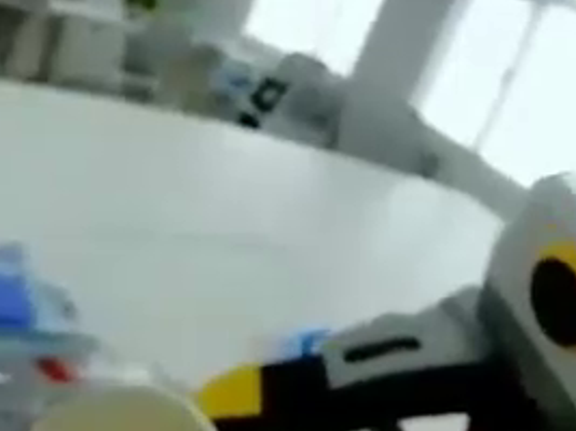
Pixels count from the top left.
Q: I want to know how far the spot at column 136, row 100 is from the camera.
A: 8.1 ft
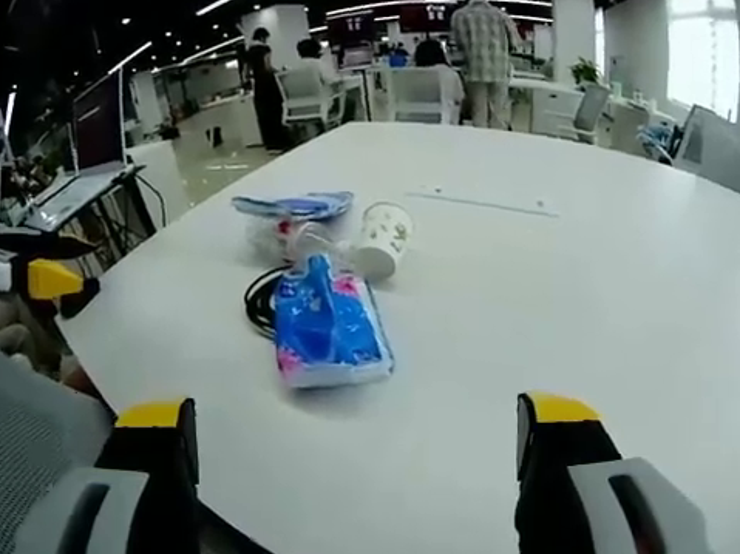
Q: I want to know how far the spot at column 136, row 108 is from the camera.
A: 13.3 ft
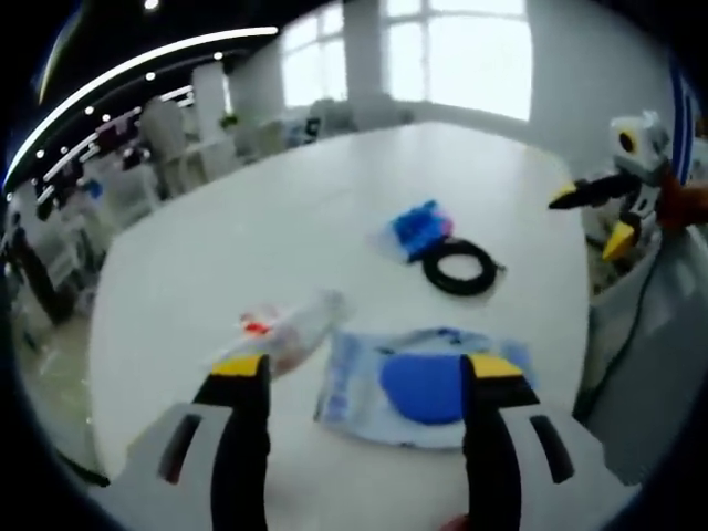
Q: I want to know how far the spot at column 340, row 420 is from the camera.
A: 0.5 ft
